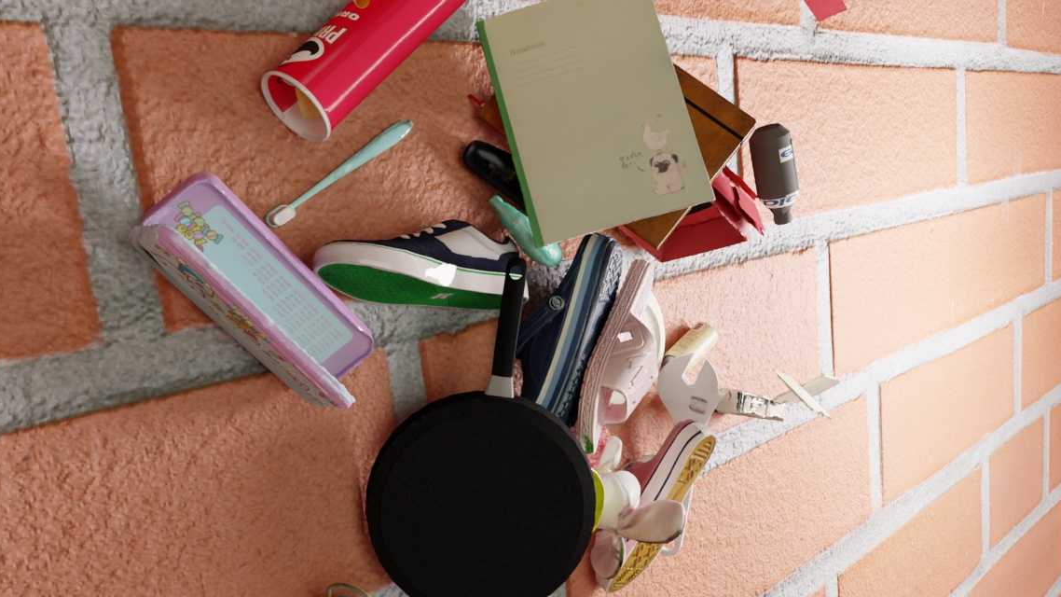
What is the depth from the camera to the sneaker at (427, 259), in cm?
81.5
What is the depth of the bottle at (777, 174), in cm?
95.4
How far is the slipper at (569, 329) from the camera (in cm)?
93.2
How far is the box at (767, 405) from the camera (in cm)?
113.2
